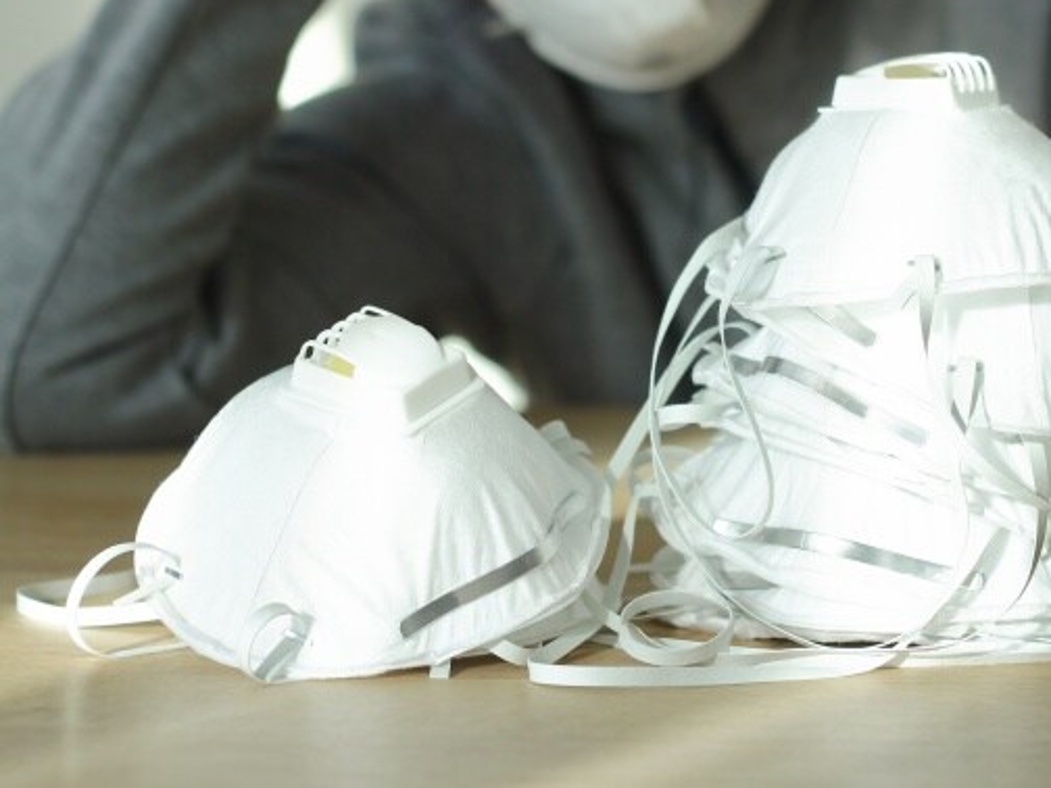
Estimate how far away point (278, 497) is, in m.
0.808
